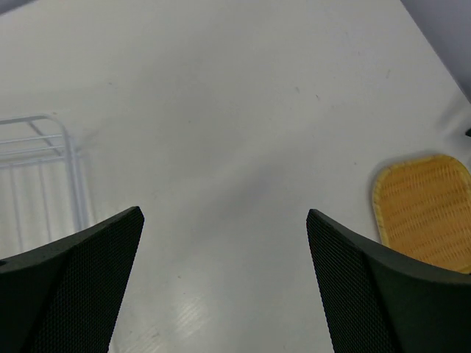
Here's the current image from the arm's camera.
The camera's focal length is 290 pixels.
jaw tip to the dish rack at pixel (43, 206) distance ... 31.2 cm
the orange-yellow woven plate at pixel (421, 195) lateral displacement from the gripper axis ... right: 31.0 cm
